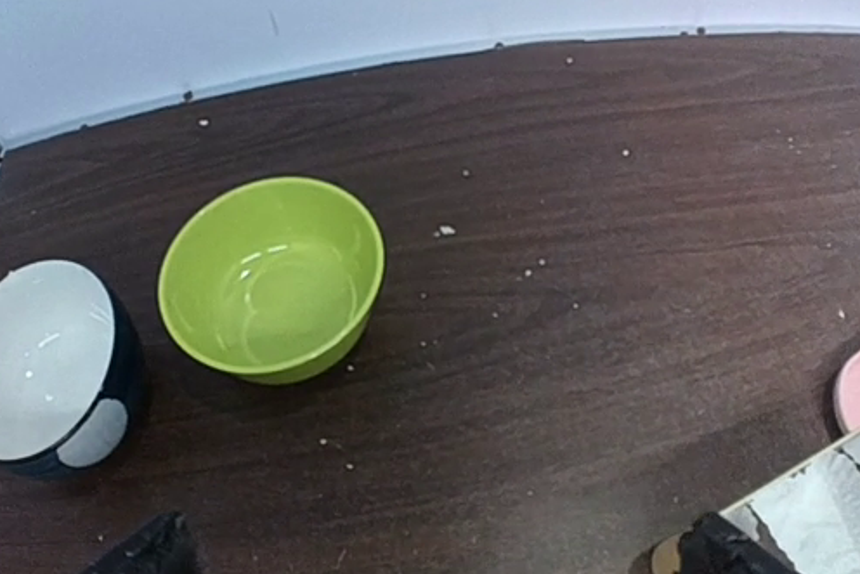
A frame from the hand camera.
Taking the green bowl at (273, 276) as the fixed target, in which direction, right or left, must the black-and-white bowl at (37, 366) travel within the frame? Right.
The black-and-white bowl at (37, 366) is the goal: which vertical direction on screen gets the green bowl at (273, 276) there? Down.
